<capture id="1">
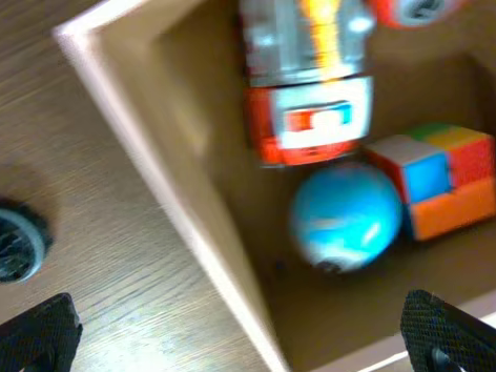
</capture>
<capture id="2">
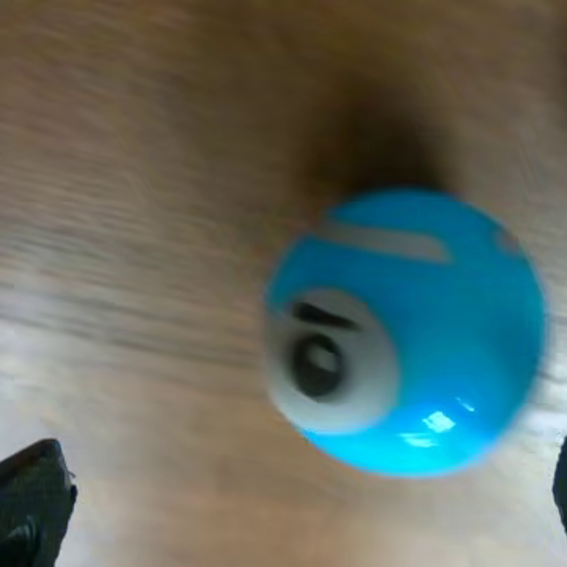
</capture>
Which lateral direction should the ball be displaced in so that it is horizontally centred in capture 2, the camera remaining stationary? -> left
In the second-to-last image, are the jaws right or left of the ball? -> left
